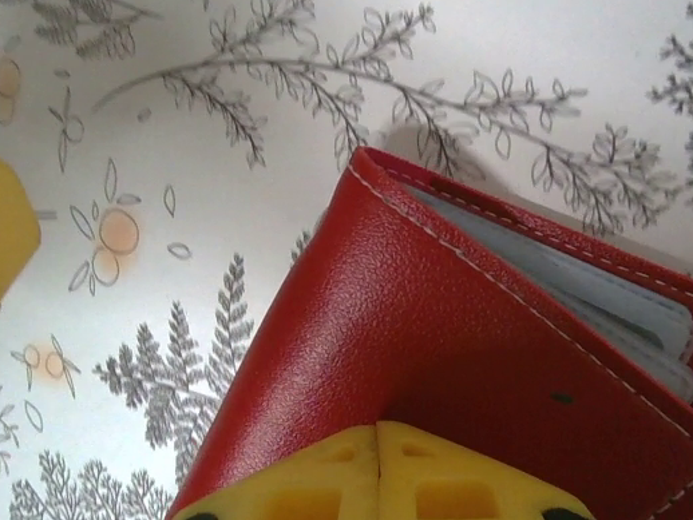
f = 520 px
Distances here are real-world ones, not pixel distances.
How distant is the point at (x=40, y=107) from the point at (x=352, y=28)? Around 9.1 cm.
How distant is the point at (x=14, y=381) from the point at (x=646, y=182)? Around 16.8 cm.
How distant is the point at (x=280, y=372) from the point at (x=499, y=289)? Around 4.2 cm.
How far does the camera sit from the point at (x=280, y=372)? I'd say 9.5 cm.
From where this photo was taken, how far away is the point at (x=14, y=381)? Roughly 15.3 cm from the viewpoint.
